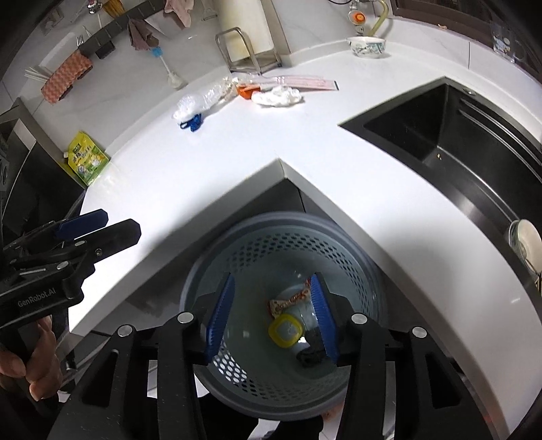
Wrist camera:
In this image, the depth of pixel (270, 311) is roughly 0.46 m.
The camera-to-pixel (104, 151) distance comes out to 0.52 m.
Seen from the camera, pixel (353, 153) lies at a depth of 0.21 m.
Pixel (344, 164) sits 0.21 m from the camera.
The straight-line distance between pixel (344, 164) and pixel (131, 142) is 0.67 m.
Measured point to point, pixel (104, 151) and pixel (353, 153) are 0.78 m apart.
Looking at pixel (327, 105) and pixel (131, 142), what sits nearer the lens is pixel (327, 105).
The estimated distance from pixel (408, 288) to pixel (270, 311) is 0.36 m.
